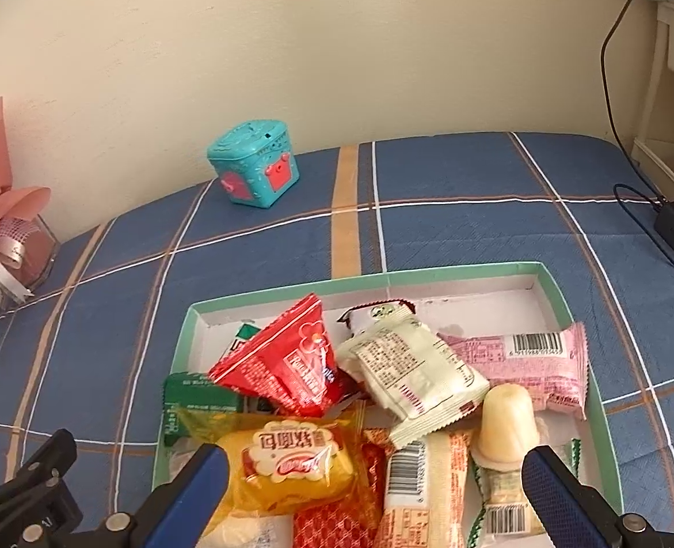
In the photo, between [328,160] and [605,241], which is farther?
[328,160]

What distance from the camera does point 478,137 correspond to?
0.439m

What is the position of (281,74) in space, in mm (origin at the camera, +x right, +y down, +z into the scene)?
(-81, -279, 431)

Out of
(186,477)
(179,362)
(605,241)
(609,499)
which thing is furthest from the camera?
(605,241)

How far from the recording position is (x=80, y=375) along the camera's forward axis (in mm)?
309

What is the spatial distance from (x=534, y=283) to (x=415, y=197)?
0.156 meters

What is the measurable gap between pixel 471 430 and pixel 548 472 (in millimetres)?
114

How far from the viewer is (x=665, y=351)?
19.2 centimetres

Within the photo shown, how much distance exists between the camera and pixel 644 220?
29.0cm

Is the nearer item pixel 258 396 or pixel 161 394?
pixel 258 396

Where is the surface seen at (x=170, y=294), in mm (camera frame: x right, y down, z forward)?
(-176, 15, 345)

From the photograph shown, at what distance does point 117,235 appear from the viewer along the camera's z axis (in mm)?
478

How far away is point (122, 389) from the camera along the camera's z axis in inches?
11.09

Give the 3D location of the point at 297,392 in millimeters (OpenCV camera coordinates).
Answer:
(-22, 63, 181)

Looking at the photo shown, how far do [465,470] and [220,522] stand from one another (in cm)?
14.0

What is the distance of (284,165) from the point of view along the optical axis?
405 mm

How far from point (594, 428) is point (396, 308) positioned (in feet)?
0.514

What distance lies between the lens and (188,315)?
28.0cm

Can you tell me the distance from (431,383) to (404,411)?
2.2cm

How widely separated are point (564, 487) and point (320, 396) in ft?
0.465

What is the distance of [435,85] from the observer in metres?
0.431

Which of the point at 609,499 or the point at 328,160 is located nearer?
the point at 609,499

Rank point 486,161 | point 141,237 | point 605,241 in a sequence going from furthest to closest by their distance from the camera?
point 141,237, point 486,161, point 605,241
